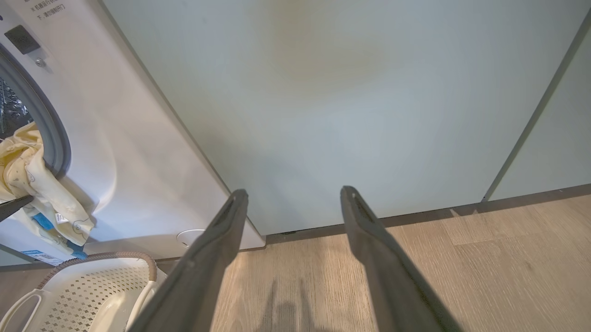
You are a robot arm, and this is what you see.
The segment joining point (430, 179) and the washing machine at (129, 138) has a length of 16.6 inches.
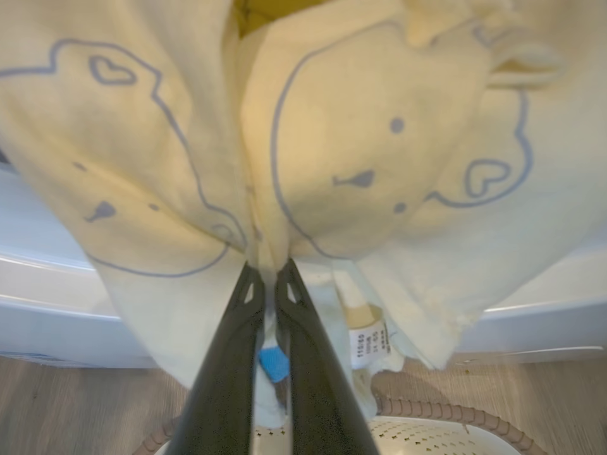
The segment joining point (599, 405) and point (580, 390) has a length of 1.0 inches.
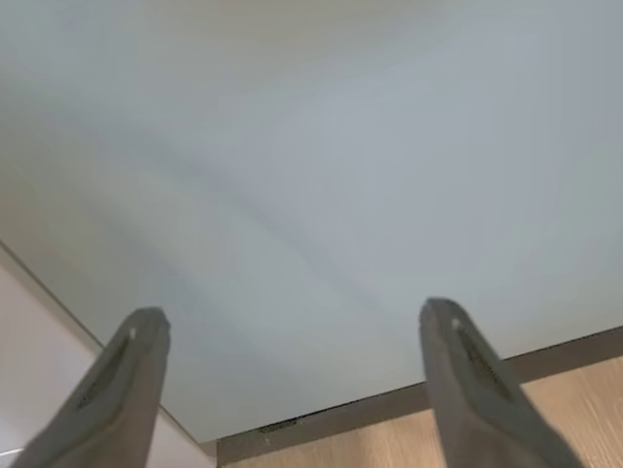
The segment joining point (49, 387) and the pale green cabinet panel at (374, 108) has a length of 10.3 inches.
